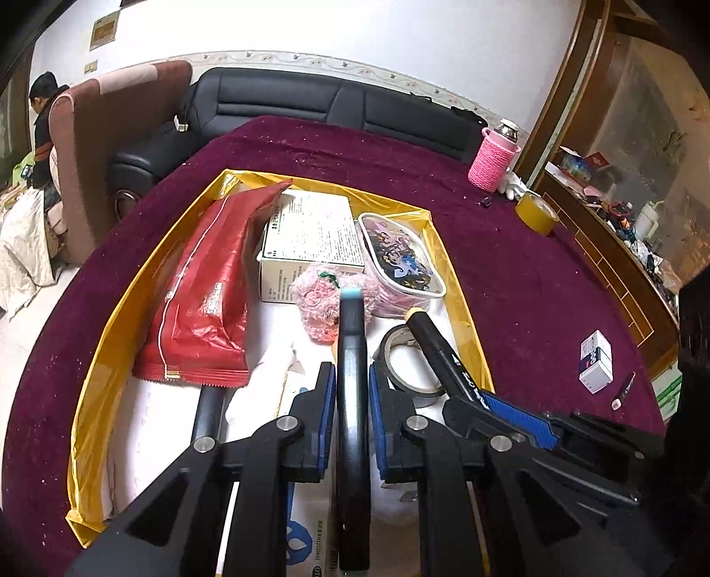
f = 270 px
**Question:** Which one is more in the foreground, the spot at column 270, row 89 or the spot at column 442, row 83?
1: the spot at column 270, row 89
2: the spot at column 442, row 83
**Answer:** 1

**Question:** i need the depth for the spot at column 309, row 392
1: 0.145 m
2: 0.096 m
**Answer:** 2

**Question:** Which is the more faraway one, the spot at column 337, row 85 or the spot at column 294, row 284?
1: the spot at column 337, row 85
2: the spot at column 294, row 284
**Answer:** 1

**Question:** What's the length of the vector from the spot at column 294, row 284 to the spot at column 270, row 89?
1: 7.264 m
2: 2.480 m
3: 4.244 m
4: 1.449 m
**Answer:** 4

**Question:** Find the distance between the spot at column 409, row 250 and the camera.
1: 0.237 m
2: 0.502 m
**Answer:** 1

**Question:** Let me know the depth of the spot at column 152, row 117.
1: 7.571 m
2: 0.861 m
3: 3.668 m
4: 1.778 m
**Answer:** 2

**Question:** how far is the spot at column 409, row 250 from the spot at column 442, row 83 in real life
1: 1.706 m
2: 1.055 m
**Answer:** 1

